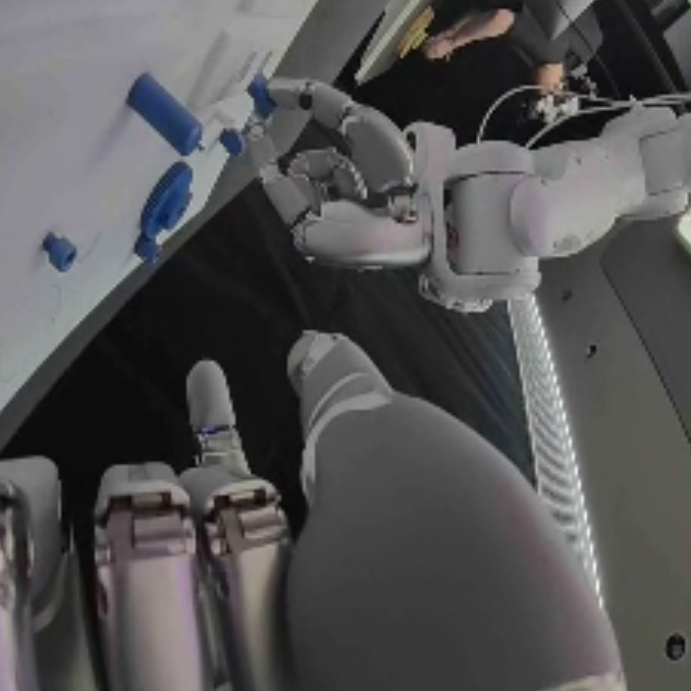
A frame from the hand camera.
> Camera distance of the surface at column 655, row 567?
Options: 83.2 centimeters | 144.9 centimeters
144.9 centimeters
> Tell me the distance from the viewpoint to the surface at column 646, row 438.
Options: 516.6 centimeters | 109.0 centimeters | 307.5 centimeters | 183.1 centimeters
183.1 centimeters
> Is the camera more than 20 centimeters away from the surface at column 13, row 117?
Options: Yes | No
No
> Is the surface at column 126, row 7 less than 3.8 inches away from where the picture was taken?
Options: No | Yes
No
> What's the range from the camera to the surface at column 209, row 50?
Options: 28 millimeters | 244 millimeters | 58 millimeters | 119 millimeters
244 millimeters
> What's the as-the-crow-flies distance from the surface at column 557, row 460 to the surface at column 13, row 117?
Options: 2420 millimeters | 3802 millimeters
2420 millimeters
